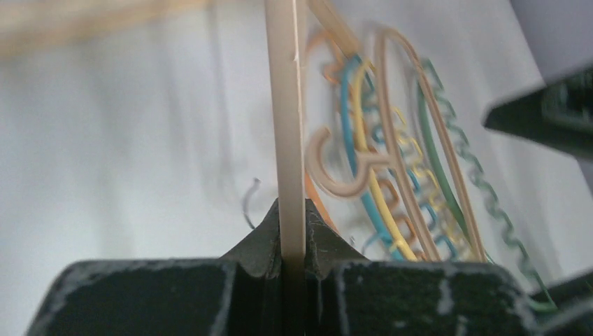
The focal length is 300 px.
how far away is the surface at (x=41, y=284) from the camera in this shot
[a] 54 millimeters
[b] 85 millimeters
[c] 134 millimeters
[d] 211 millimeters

[d] 211 millimeters

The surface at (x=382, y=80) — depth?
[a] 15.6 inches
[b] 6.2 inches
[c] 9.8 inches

[a] 15.6 inches

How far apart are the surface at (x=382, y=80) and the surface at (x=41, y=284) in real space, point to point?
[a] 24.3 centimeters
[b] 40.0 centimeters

[b] 40.0 centimeters

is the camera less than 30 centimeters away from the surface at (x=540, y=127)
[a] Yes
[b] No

[a] Yes

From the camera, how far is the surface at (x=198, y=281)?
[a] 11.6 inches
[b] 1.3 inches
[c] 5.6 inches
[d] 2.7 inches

[b] 1.3 inches

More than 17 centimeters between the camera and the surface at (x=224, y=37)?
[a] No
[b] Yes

[b] Yes

